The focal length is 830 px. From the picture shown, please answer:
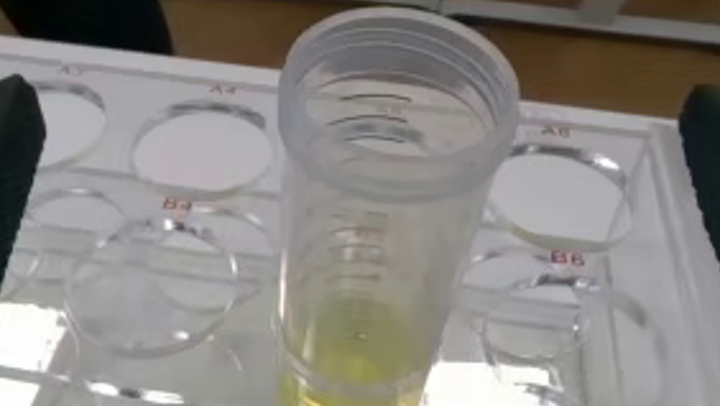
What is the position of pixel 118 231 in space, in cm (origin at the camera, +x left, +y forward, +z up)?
(7.0, 23.8, -0.8)

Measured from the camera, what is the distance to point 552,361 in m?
0.22

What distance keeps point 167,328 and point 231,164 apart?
6.2cm

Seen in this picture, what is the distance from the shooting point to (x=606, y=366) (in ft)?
0.71

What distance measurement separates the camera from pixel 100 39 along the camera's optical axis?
987mm

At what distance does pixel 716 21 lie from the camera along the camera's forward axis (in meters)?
1.68

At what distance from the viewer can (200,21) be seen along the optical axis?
1555mm

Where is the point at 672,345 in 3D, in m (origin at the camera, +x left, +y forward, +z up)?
(-0.076, 0.211, -0.034)

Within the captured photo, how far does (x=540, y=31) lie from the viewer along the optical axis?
63.16 inches

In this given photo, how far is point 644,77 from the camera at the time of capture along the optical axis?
1.53 m

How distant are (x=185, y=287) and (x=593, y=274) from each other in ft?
0.37

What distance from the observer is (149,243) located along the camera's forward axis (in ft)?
0.77

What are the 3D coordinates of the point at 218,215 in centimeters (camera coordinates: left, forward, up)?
(4.2, 24.2, -0.3)

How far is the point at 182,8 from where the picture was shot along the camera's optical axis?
1.58 m
